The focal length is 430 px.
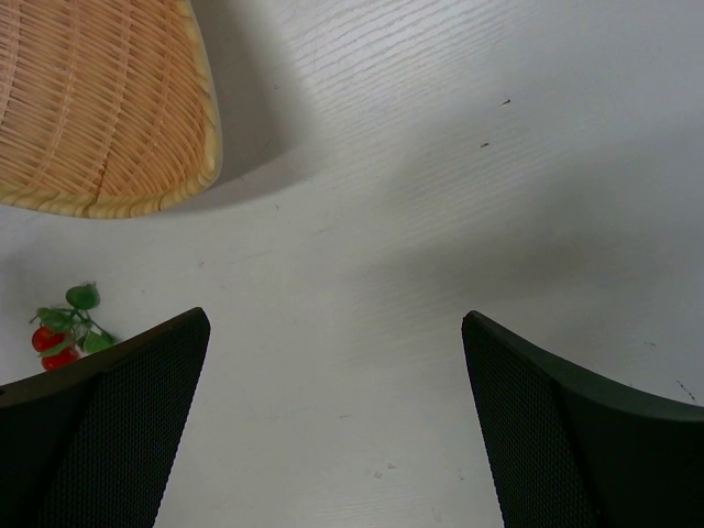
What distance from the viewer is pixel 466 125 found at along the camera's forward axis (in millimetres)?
217

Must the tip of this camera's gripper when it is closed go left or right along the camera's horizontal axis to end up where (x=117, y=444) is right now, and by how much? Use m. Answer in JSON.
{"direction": "left", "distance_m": 0.045}

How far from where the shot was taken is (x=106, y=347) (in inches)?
14.18

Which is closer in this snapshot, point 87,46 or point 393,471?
point 87,46

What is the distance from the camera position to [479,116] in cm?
21.3

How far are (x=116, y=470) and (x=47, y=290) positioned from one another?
346 millimetres

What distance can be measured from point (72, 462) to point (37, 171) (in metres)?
0.283

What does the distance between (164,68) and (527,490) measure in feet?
0.861

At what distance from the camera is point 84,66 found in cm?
26.7

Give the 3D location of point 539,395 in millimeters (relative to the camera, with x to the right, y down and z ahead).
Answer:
(39, 26, 90)

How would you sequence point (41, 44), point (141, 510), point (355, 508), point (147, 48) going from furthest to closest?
point (355, 508), point (41, 44), point (147, 48), point (141, 510)

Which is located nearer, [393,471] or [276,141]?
[276,141]

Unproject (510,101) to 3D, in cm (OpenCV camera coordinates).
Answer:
(7.7, -8.2, 20.7)

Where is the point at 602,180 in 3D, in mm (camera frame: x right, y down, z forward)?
(121, -43, 207)

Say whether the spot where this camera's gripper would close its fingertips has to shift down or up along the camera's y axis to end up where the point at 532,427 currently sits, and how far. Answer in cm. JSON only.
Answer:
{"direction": "down", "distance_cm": 1.8}

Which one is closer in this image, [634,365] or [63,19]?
[634,365]

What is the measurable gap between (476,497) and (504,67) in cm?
27.7

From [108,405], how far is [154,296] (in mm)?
260

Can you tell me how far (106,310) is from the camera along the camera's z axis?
35.2 centimetres

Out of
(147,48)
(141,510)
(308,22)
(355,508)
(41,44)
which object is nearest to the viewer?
(141,510)

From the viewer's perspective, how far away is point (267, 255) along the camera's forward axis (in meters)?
0.283

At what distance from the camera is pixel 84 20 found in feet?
0.835

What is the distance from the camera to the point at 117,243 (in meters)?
0.321

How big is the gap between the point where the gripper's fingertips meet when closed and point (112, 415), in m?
0.075

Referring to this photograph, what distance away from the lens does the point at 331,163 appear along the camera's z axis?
24.6 cm

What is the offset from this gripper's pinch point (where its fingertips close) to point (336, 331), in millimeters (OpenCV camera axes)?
(-5, 24, 138)

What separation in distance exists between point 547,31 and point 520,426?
17.8 cm
